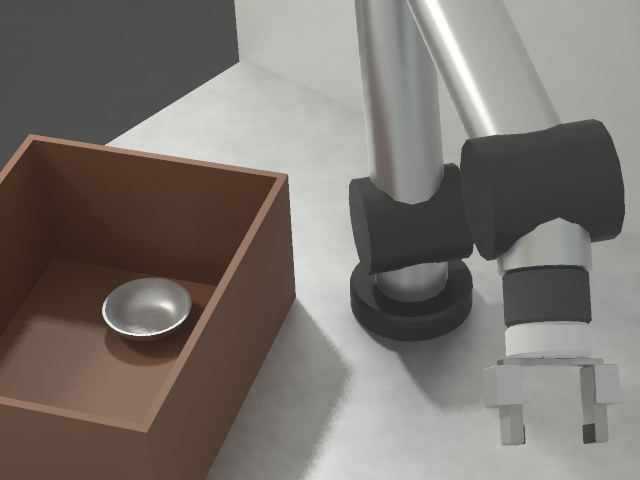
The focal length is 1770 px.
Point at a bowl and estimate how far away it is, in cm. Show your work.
Position in the image: (147, 308)
Endpoints: (102, 309), (189, 309)
Apparent span = 189 - 102 = 87 px
Actual span ≈ 9.5 cm
Depth = focal length * actual span / apparent span = 1770 * 9.5 / 87 = 193.3 cm
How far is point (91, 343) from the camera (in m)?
1.922
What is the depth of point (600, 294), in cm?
195.6
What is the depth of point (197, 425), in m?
1.708
